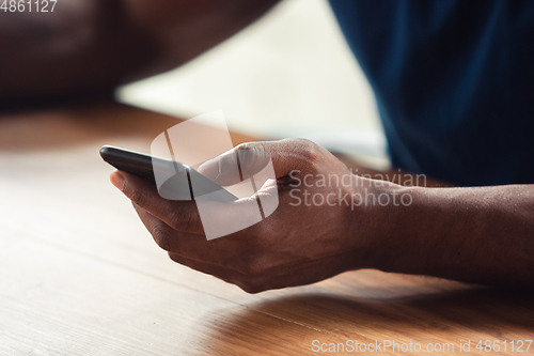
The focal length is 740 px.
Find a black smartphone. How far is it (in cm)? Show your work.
Position in the image: (166, 173)
Opposite edges: (100, 151), (234, 200)
Size in pixels = sqrt((234 - 100)**2 + (200 - 151)**2) = 143 px
Actual size ~ 8.5 cm
Distance = focal length * actual size / size in pixels = 740 * 8.5 / 143 = 44.0 cm
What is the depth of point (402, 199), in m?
0.566
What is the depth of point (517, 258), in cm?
55.8
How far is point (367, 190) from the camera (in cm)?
56.1
